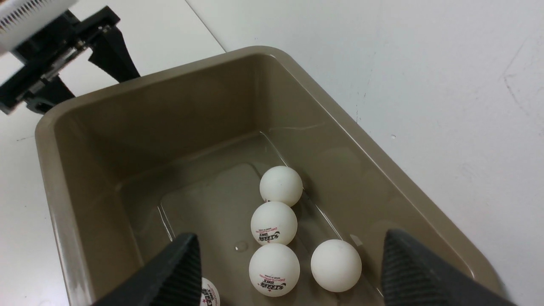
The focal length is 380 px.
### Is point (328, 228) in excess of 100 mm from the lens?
Yes.

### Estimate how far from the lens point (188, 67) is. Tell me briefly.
Close to 364 mm.

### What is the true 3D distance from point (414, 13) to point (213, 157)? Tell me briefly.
Roughly 250 mm in a straight line.

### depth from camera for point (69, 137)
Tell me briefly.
Somewhere near 323 mm.

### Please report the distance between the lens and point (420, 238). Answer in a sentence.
The depth is 257 mm.

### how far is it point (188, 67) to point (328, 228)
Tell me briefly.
About 199 mm, straight-line.

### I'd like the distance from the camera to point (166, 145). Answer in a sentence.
The depth is 393 mm.

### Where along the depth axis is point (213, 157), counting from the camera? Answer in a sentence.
The camera is 409 mm from point (213, 157).

